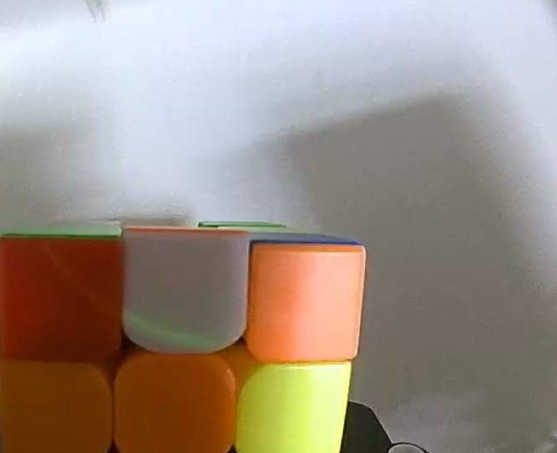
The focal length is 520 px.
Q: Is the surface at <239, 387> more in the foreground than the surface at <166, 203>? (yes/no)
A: Yes.
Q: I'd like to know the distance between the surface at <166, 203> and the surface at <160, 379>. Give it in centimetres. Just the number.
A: 11.5
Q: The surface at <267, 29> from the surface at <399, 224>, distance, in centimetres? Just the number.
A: 9.2
